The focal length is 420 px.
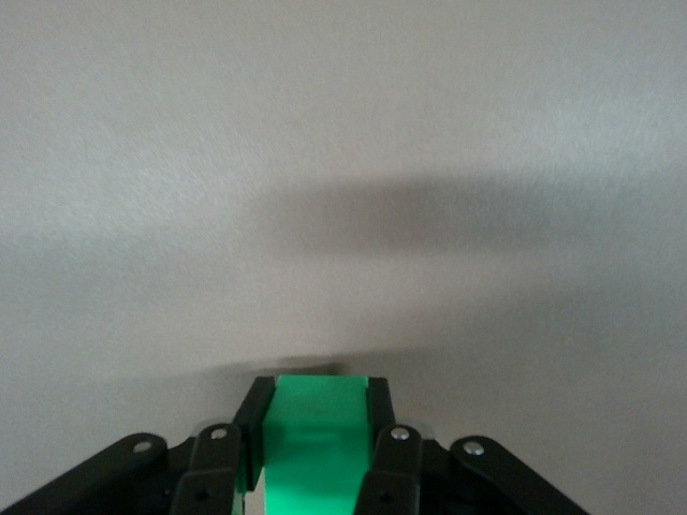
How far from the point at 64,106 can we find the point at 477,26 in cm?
16.2

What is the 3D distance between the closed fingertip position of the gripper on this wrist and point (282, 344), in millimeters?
33

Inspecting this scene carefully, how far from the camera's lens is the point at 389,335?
0.17 m

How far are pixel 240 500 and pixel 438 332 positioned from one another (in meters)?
0.09

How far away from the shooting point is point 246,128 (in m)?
0.16

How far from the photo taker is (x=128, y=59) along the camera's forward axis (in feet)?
0.52

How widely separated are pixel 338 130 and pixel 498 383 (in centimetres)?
12.1

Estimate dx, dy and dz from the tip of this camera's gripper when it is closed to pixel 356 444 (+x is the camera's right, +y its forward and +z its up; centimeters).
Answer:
(1.3, -3.5, 0.5)

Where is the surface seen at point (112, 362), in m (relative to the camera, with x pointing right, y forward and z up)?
(-0.097, 0.171, -0.041)

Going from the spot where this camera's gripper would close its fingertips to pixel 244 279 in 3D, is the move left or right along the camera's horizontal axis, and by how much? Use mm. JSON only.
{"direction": "left", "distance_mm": 31}

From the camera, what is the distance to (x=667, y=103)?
159 mm

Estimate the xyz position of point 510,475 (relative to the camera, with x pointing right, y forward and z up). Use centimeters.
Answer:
(3.9, 9.8, -5.1)

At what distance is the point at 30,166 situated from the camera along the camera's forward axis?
16.3 cm

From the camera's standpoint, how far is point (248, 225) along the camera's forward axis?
165 mm

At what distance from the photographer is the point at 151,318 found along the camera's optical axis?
169 millimetres

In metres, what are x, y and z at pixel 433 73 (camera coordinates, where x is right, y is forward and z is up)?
(0.033, 0.158, 0.072)

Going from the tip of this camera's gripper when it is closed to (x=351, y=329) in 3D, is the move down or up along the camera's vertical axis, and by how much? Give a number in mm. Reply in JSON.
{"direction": "up", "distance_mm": 35}

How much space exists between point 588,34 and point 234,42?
0.440 feet

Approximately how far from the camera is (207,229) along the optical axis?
16.5 cm

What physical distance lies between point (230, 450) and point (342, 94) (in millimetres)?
128

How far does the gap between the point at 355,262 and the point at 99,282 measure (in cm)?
10.4

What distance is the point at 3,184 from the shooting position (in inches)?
6.45
